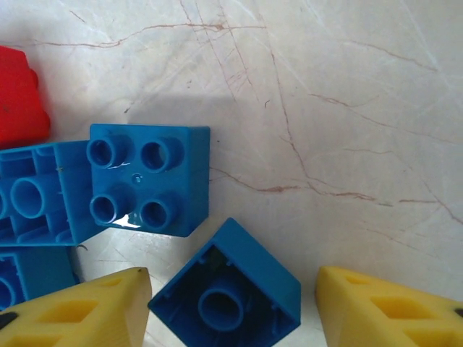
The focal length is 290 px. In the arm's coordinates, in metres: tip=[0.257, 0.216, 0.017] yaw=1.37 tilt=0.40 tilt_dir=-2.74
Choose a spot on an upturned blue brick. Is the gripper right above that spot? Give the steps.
Upturned blue brick: at (226, 284)
Spot straight below the gripper: (232, 281)
Error right in the picture ≈ 0.002 m
Error up in the picture ≈ 0.007 m
Picture right, in the arm's axes = (cos(yaw), sin(yaw)) = (cos(1.37), sin(1.37)) = (0.199, 0.980)
Picture up, in the arm's axes = (-sin(yaw), cos(yaw)) = (-0.980, 0.199)
Move = error right × picture right + error up × picture up = 0.002 × (0.199, 0.980) + 0.007 × (-0.980, 0.199) = (-0.006, 0.003) m
Target = tip + move = (0.257, 0.216) + (-0.006, 0.003) = (0.251, 0.219) m
Length of the move = √((-0.006)² + 0.003²) = 0.007 m
Lined up (within 0.02 m)? 0.007 < 0.02, so yes
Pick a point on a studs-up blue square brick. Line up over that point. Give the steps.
Studs-up blue square brick: at (148, 180)
Spot straight below the gripper: (232, 281)
Error right in the picture ≈ -0.021 m
Error up in the picture ≈ 0.036 m
Picture right, in the arm's axes = (cos(yaw), sin(yaw)) = (cos(1.37), sin(1.37)) = (0.199, 0.980)
Picture up, in the arm's axes = (-sin(yaw), cos(yaw)) = (-0.980, 0.199)
Move = error right × picture right + error up × picture up = -0.021 × (0.199, 0.980) + 0.036 × (-0.980, 0.199) = (-0.039, -0.013) m
Target = tip + move = (0.257, 0.216) + (-0.039, -0.013) = (0.218, 0.203) m
Length of the move = √((-0.039)² + (-0.013)²) = 0.041 m
Lined up before the move (within 0.02 m)? 0.041 ≥ 0.02, so no
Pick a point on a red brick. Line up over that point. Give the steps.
Red brick: at (20, 97)
Spot straight below the gripper: (232, 281)
Error right in the picture ≈ -0.072 m
Error up in the picture ≈ 0.061 m
Picture right, in the arm's axes = (cos(yaw), sin(yaw)) = (cos(1.37), sin(1.37)) = (0.199, 0.980)
Picture up, in the arm's axes = (-sin(yaw), cos(yaw)) = (-0.980, 0.199)
Move = error right × picture right + error up × picture up = -0.072 × (0.199, 0.980) + 0.061 × (-0.980, 0.199) = (-0.074, -0.058) m
Target = tip + move = (0.257, 0.216) + (-0.074, -0.058) = (0.183, 0.158) m
Length of the move = √((-0.074)² + (-0.058)²) = 0.094 m
Lined up before the move (within 0.02 m)? 0.094 ≥ 0.02, so no
